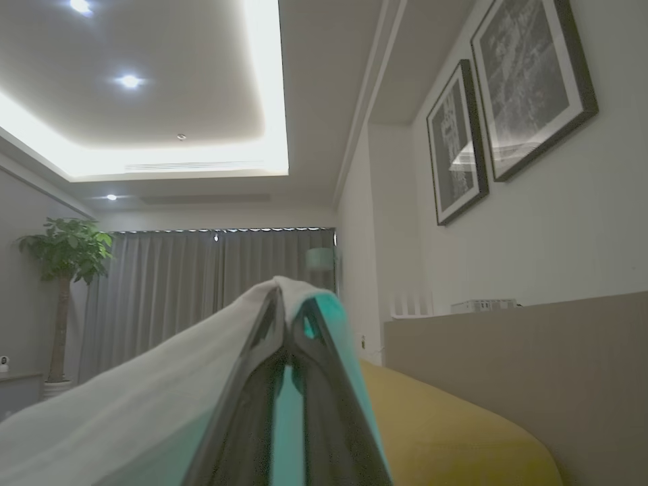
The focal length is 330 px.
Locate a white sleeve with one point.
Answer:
(158, 398)

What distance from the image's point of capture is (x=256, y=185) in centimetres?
366.8

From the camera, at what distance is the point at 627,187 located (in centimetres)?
81.1

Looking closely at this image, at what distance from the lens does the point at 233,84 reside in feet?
7.68

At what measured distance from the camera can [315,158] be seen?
3177 millimetres

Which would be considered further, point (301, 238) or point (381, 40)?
point (301, 238)

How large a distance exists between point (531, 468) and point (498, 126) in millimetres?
1099

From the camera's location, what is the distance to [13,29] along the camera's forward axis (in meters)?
1.76

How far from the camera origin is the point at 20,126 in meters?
2.54

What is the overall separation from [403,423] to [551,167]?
865 millimetres

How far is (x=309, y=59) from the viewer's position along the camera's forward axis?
2054mm

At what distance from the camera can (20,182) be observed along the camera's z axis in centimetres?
278.1

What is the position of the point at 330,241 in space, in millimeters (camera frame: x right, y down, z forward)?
(69, -18, 4136)

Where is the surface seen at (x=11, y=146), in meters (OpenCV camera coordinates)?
(-2.626, -0.829, 2.525)

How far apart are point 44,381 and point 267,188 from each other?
9.346 ft

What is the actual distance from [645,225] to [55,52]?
2.90 metres

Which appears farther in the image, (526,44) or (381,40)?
(381,40)

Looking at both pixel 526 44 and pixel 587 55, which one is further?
pixel 526 44

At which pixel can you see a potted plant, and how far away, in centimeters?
[67,269], 305.5 centimeters
